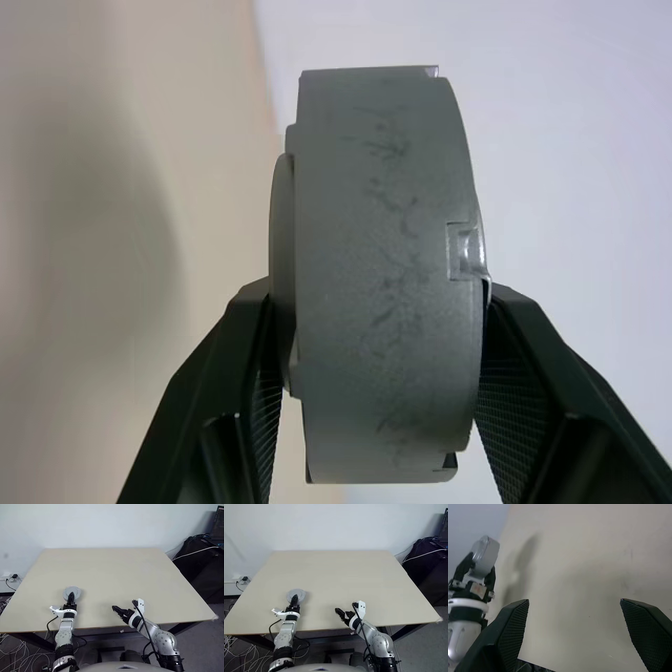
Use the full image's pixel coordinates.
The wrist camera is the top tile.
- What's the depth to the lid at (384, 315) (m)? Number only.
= 0.066
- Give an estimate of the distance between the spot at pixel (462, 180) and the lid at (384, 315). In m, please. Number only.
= 0.028
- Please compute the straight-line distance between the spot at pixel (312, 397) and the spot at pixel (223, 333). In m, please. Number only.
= 0.019
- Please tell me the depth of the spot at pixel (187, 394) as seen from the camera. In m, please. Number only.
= 0.064
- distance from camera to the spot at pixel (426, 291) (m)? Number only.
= 0.066
